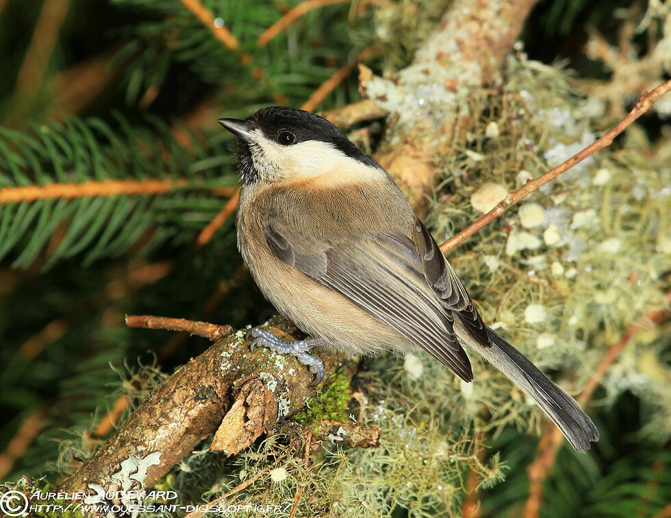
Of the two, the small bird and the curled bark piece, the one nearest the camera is the curled bark piece.
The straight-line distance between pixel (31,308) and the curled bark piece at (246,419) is 106 millimeters.
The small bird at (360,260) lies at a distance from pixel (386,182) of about 22 millimeters.
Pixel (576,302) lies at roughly 224 millimeters from the camera.
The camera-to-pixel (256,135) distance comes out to 231 millimeters.
